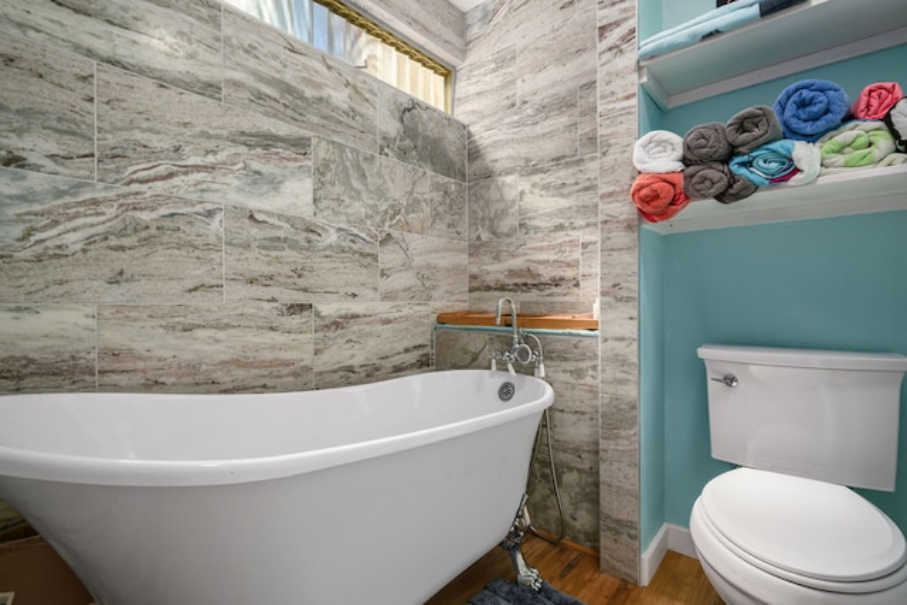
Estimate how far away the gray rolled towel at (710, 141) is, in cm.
126.8
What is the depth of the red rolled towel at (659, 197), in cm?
134.3
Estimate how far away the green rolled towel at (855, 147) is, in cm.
111.3
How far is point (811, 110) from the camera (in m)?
1.16
